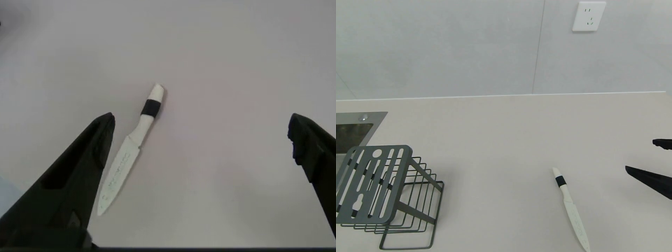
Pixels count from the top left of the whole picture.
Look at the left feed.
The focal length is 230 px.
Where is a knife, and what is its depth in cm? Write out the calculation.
Location: (131, 148)
Edge pixels: (97, 211), (163, 87)
Size in pixels = √((163 − 97)² + (211 − 87)²) = 140 px
Physical size ≈ 19.4 cm
Distance = focal length × physical size ÷ size in pixels = 230 × 19.4 ÷ 140 = 31.9 cm
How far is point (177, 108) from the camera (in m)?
0.341
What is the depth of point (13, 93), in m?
0.353
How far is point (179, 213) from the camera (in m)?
0.299
